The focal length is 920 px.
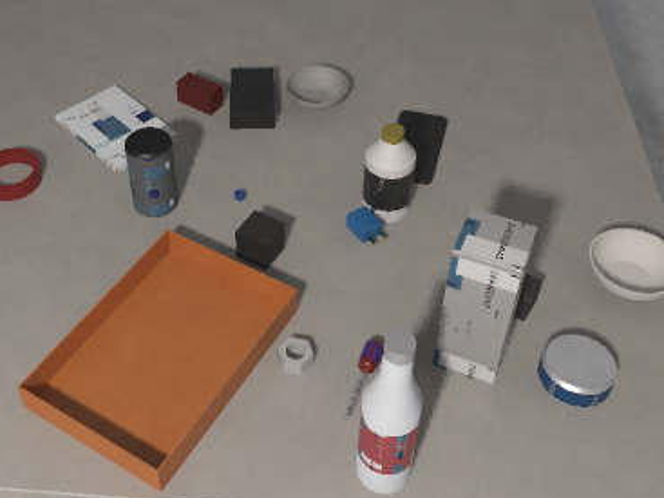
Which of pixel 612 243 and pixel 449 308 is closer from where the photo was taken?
pixel 449 308

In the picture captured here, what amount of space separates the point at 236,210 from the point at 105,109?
31.6 cm

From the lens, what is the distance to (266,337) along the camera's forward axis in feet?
3.73

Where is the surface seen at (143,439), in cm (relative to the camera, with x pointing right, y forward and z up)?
(-21.8, 106.2, -21.9)

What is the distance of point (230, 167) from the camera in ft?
4.54

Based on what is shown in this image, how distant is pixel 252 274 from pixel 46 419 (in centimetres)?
31.3

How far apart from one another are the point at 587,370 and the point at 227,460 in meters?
0.43

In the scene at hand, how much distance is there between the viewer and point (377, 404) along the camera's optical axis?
934 mm

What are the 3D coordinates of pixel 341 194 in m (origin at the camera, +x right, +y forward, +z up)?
(0.013, 1.353, 0.080)

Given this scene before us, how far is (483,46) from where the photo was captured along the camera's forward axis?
5.313 feet

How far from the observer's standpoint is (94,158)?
1387 mm

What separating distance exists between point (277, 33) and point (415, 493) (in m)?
0.90

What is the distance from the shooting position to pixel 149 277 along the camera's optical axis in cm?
122.5

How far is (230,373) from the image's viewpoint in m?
1.13

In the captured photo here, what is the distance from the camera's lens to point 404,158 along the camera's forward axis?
4.091 ft

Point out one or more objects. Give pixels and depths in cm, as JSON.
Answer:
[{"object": "nut", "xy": [295, 363], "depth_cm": 112.3}, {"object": "bowl", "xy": [317, 87], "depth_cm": 151.8}, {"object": "plug", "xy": [364, 225], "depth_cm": 127.7}, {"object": "block", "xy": [199, 93], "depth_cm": 144.4}]
